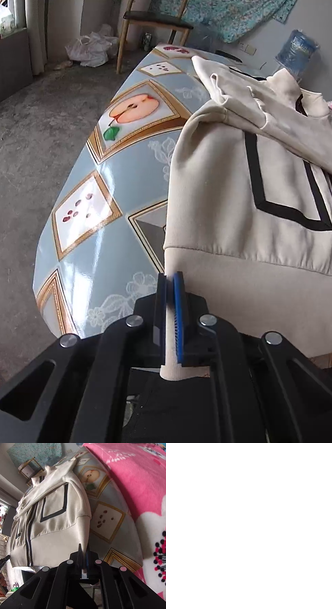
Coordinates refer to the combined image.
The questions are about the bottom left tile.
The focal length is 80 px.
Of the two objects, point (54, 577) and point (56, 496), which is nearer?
point (54, 577)

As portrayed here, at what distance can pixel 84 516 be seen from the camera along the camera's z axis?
0.447 feet

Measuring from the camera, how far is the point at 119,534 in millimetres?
129

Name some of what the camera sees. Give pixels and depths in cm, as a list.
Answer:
- pink flowered blanket (147, 487): 11.4 cm

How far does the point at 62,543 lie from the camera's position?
0.163m

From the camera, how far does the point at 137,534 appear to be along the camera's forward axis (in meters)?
0.123

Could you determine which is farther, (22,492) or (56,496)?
(22,492)

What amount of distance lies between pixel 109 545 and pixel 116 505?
80mm

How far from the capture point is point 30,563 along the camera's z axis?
18.7cm

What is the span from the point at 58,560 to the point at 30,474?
6.656 ft

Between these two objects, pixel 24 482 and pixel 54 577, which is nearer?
pixel 54 577

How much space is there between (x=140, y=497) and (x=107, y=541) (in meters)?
0.121

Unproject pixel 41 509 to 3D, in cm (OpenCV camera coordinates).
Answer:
(-14.7, -5.8, 25.0)

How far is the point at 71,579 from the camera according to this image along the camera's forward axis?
0.225 ft

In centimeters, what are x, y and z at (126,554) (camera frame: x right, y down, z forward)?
(7.4, 4.8, 11.4)

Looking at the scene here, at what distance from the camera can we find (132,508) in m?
0.153

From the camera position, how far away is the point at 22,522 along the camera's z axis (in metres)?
0.293

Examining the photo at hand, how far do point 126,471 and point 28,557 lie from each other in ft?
1.285
